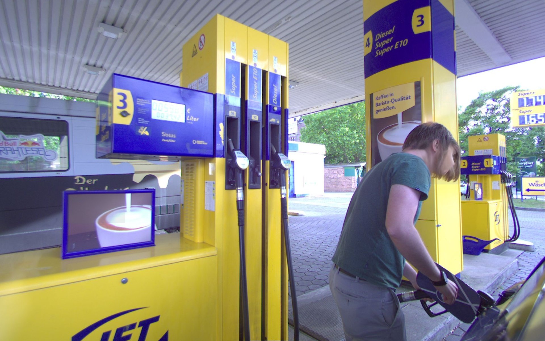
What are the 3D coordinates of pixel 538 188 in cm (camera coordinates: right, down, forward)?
(1742, 133, 1821)

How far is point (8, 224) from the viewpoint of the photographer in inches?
154

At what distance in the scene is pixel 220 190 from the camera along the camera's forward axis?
22.0m

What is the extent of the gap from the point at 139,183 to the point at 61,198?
1.12 meters

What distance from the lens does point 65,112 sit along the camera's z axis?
443 cm

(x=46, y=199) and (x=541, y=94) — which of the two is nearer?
(x=46, y=199)

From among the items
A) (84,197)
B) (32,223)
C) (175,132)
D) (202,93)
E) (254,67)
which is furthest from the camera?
(84,197)

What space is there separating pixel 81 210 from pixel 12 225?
82cm

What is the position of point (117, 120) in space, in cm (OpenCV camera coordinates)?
(-71, -21, 132)

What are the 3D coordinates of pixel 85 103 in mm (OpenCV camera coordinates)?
(-3019, -1005, 4653)

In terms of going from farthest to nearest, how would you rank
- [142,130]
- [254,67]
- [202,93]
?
[254,67]
[202,93]
[142,130]

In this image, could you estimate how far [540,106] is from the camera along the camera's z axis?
16.1 metres

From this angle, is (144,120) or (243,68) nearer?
(144,120)

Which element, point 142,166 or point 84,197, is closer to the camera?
point 84,197

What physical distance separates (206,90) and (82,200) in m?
4.16

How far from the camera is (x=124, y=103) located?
1352 mm

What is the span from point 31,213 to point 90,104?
1.82 m

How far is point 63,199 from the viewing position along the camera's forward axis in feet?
14.1

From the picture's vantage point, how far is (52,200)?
4.22 metres

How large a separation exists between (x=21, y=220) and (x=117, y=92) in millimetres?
4042

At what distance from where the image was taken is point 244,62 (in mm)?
1454

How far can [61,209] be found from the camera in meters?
4.26

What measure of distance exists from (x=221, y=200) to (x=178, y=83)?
19.1 metres
